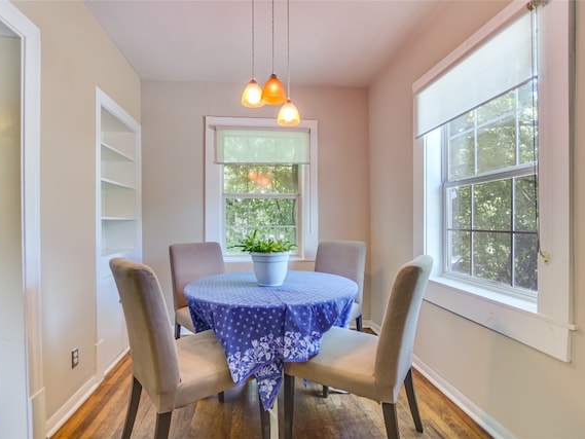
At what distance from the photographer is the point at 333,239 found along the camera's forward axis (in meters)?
3.30

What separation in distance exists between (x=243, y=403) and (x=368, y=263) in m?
1.91

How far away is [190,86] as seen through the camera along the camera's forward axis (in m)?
3.11

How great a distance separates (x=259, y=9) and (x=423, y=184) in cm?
167

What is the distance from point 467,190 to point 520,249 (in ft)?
1.80

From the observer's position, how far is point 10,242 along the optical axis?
1.44 metres

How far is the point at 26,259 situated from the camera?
1461 mm

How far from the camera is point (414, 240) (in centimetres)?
243

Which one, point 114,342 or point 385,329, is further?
point 114,342

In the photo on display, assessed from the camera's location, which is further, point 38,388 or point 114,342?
point 114,342

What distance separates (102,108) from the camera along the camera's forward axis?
2.33m

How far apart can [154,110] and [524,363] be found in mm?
3409

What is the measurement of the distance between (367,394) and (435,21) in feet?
7.78

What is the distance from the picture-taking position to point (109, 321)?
94.4 inches

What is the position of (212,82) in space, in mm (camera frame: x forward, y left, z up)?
(3126, 816, 1385)

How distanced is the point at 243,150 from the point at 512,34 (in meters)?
2.25

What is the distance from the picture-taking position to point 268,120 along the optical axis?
3169 millimetres

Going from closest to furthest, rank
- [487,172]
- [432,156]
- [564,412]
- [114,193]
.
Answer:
[564,412] → [487,172] → [432,156] → [114,193]

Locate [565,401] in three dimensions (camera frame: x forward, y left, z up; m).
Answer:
(1.30, -1.11, -0.74)

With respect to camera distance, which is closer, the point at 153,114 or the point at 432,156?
the point at 432,156

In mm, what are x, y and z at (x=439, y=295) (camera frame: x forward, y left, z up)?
(2134, -989, -514)

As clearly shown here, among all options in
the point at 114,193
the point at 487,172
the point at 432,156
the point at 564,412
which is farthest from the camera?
the point at 114,193

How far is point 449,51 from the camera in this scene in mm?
2027
